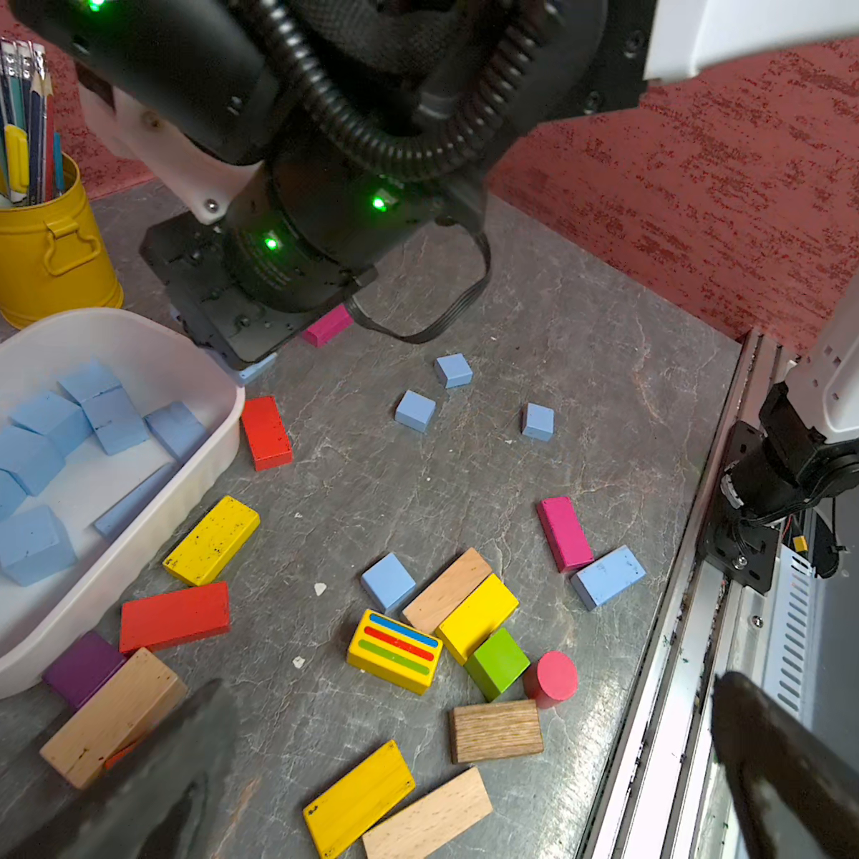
**Question:** Using column numbers that increase to the right, is the column of the magenta block at (x=573, y=552) the smaller number compared with the red block at (x=186, y=615)?
A. no
B. yes
**Answer:** A

**Question:** To hold on to the red block at (x=186, y=615) for as long as possible while panning, which way should the camera go, left or right?
A. right
B. left
**Answer:** B

**Question:** If arms enter from the left and right edges of the photo and the nearer arm always does the grasp, should the right arm take the magenta block at (x=573, y=552)?
A. yes
B. no
**Answer:** A

